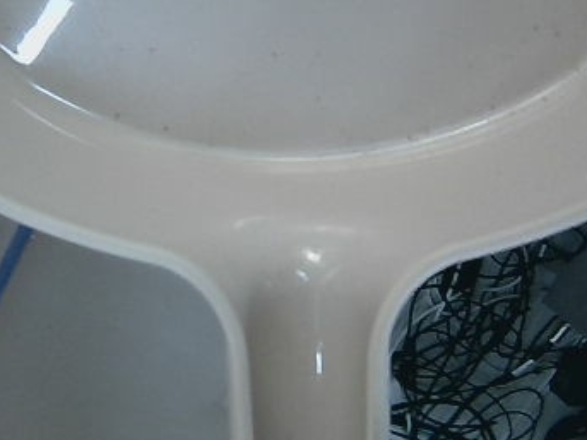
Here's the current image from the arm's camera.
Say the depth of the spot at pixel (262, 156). Looks like 0.20 meters.
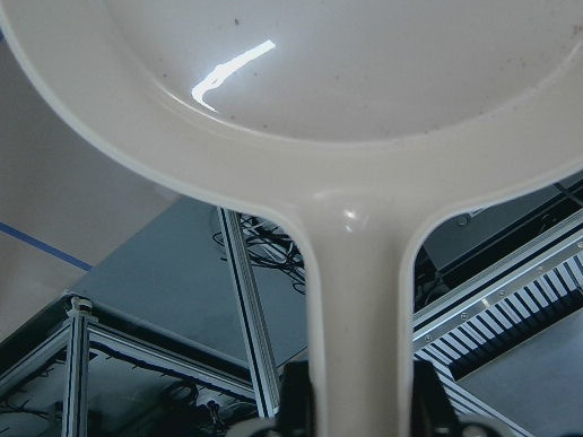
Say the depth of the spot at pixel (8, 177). Looks like 0.52 meters.
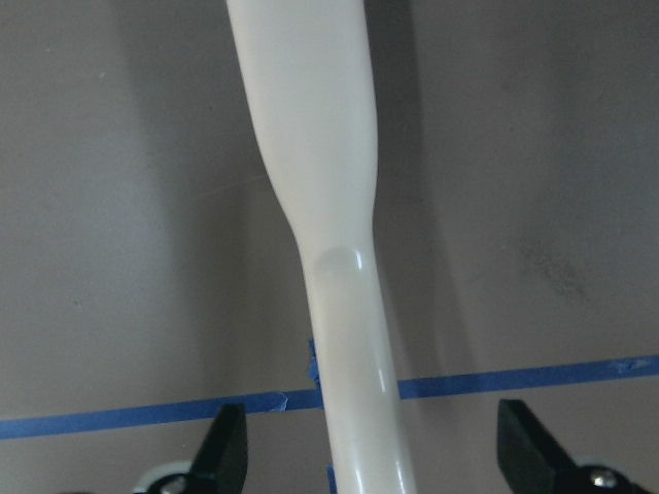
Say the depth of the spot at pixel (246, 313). Looks like 0.21 meters.
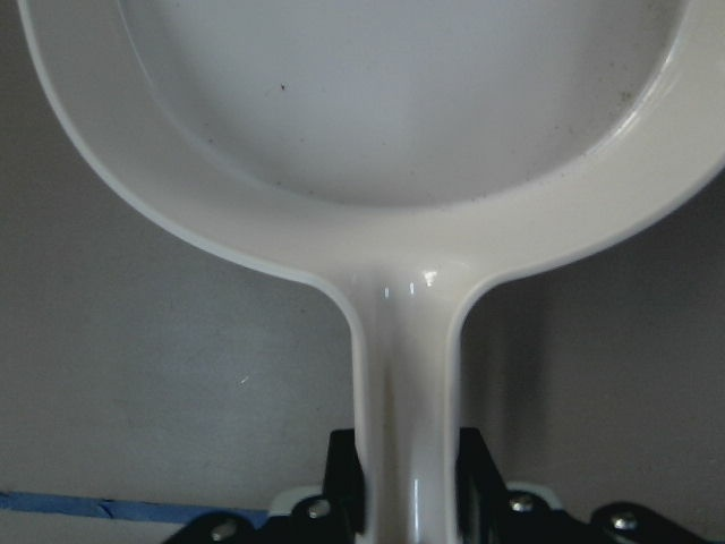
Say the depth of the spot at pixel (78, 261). Looks like 0.24 meters.
